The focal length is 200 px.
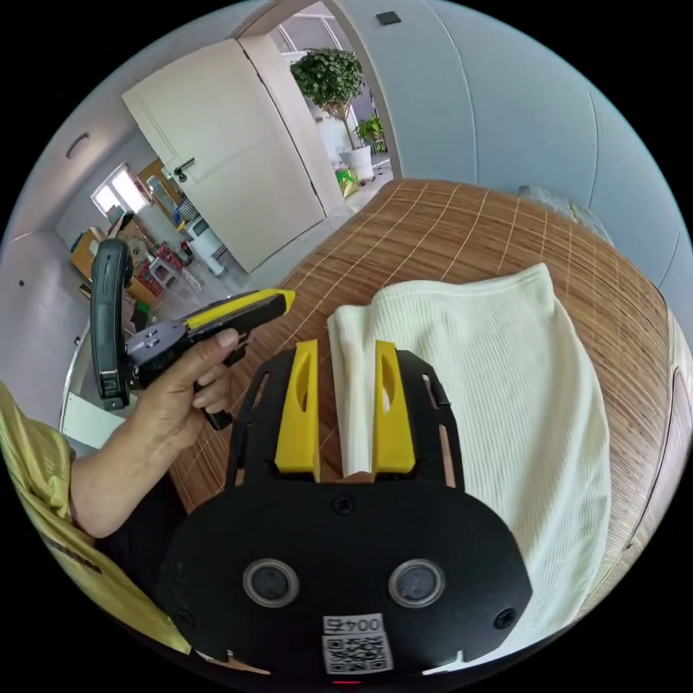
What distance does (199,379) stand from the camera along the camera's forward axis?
14.3 centimetres

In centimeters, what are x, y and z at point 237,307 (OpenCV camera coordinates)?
(-9.7, -3.8, 15.7)

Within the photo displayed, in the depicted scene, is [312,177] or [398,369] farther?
[312,177]

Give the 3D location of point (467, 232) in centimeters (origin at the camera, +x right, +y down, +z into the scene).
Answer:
(18.9, -19.2, 25.9)

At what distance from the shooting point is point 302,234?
147.2 centimetres

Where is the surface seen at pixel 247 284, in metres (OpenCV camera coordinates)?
(-0.779, -0.514, 1.379)

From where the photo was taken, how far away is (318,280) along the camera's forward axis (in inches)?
11.90

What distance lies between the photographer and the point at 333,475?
180 millimetres

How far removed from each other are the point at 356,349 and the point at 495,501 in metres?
0.203

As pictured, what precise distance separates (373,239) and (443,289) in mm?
166

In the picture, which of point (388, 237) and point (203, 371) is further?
point (388, 237)

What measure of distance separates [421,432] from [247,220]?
1633 millimetres

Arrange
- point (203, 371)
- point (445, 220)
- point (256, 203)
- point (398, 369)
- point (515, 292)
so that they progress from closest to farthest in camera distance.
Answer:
point (398, 369) → point (203, 371) → point (515, 292) → point (445, 220) → point (256, 203)

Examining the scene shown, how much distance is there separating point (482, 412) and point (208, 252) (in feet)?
6.648

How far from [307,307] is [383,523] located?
27.6 centimetres

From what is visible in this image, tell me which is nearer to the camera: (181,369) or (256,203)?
(181,369)

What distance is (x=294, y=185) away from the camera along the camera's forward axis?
1.183 meters

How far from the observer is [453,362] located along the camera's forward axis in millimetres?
187

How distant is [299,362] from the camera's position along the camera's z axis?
9.7 cm

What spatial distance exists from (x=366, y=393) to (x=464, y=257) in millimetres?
234

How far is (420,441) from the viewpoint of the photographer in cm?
6.6

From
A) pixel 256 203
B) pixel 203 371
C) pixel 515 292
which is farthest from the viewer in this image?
pixel 256 203

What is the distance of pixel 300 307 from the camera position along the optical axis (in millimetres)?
288
